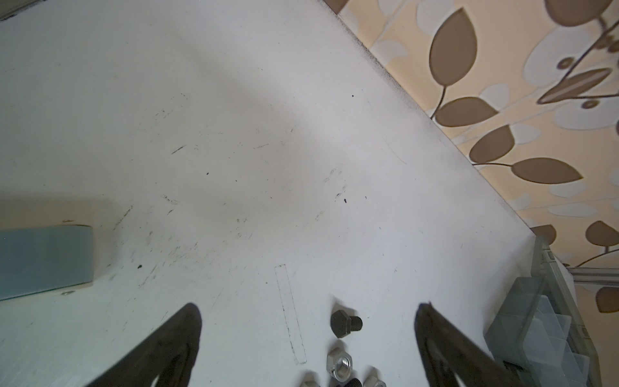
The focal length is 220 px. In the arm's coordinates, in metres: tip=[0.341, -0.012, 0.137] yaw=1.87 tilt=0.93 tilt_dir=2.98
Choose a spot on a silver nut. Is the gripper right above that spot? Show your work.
Silver nut: pixel (338, 359)
Where the gripper would land: (237, 295)
Offset right in the picture ≈ 0.102 m
Offset up in the picture ≈ -0.060 m
Picture right, in the arm's axes = (cos(yaw), sin(yaw)) = (cos(1.87), sin(1.87)) = (-0.295, 0.956)
Picture up, in the arm's axes = (-sin(yaw), cos(yaw)) = (-0.956, -0.295)
Move = offset right × picture right + offset up × picture up = 0.102 × (-0.295, 0.956) + (-0.060) × (-0.956, -0.295) = (0.027, 0.115) m
New position = tip + move = (0.341, -0.012) + (0.027, 0.115) = (0.368, 0.103) m
Distance to move = √(0.027² + 0.115²) = 0.118 m
Lined up (within 0.02 m)? 0.118 ≥ 0.02, so no
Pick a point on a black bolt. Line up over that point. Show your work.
Black bolt: pixel (345, 324)
Where the gripper would land: (237, 295)
Offset right in the picture ≈ 0.106 m
Offset up in the picture ≈ -0.030 m
Picture right, in the arm's axes = (cos(yaw), sin(yaw)) = (cos(1.87), sin(1.87)) = (-0.295, 0.956)
Picture up, in the arm's axes = (-sin(yaw), cos(yaw)) = (-0.956, -0.295)
Move = offset right × picture right + offset up × picture up = 0.106 × (-0.295, 0.956) + (-0.030) × (-0.956, -0.295) = (-0.003, 0.110) m
New position = tip + move = (0.341, -0.012) + (-0.003, 0.110) = (0.338, 0.098) m
Distance to move = √((-0.003)² + 0.110²) = 0.110 m
Lined up before moving (within 0.02 m)? 0.110 ≥ 0.02, so no
